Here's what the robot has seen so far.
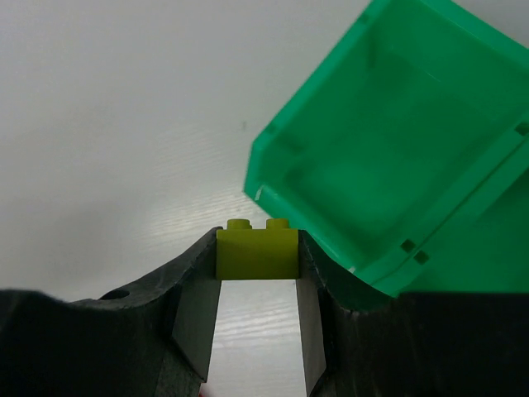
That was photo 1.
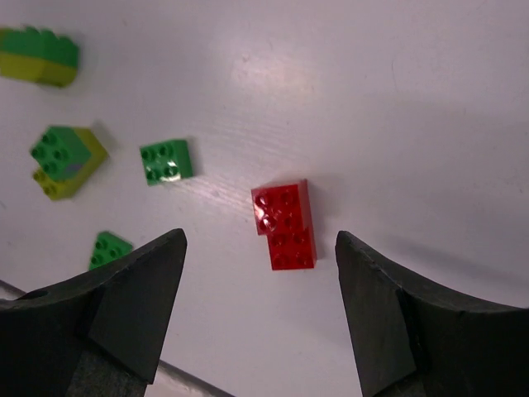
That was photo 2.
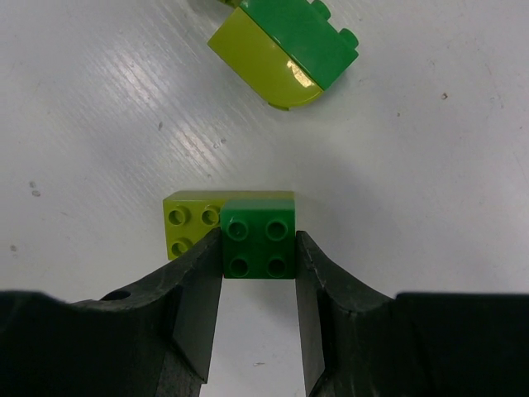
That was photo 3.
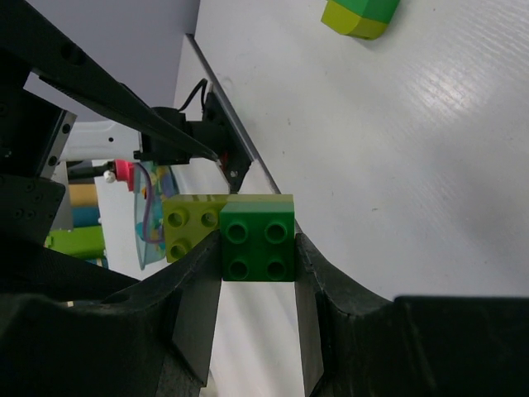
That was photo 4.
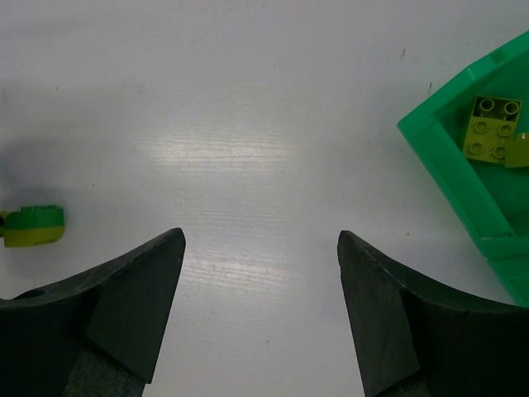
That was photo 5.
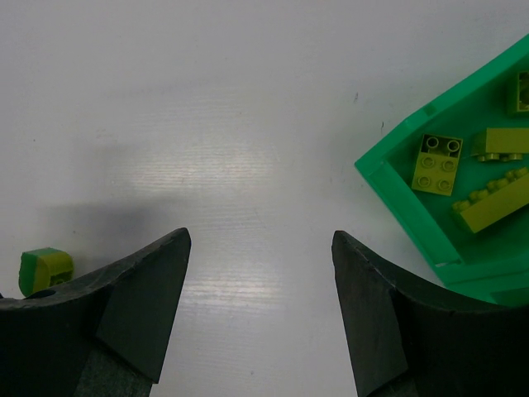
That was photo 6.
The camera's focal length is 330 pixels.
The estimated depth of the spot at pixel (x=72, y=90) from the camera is 35.8 cm.
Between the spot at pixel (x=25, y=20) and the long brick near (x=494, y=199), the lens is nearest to the long brick near (x=494, y=199).
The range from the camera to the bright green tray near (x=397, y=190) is 24.9 cm.
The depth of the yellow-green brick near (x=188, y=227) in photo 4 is 15.7 cm.
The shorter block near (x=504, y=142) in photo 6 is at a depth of 24.4 cm.
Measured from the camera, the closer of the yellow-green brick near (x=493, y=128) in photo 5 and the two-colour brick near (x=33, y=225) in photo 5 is the yellow-green brick.
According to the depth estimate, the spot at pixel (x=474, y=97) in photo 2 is 20.4 cm from the camera.
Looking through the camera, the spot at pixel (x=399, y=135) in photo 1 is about 26.1 cm away.
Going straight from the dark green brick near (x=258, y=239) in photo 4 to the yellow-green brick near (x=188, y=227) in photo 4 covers 4.1 cm.
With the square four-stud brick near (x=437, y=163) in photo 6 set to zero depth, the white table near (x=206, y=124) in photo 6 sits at 6.3 cm.
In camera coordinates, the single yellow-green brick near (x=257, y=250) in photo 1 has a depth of 12.4 cm.
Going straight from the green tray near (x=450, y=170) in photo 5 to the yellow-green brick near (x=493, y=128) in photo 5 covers 5.0 cm.
